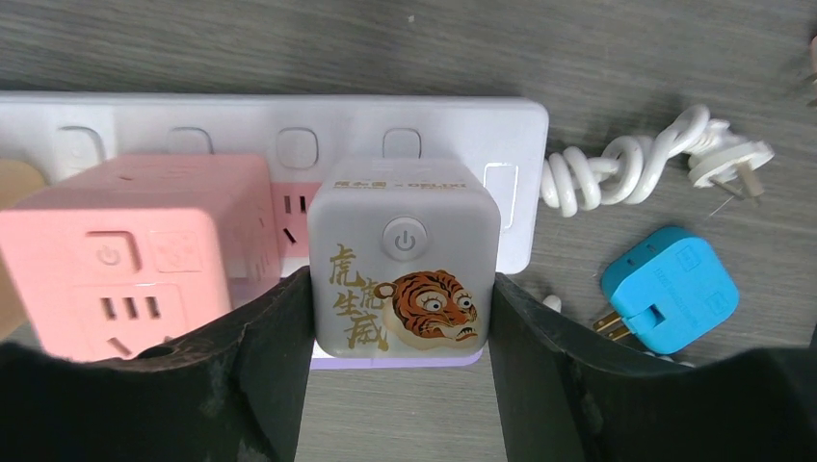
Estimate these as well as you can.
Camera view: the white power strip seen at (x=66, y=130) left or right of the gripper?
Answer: Left.
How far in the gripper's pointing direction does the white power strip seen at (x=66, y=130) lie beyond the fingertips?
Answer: 4.7 cm.
